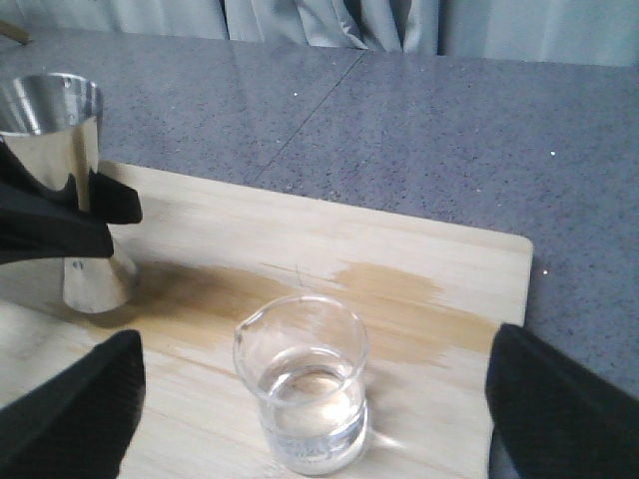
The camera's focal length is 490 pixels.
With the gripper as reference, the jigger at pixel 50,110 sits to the left.
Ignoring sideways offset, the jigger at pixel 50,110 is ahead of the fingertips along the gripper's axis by 0.118 m.
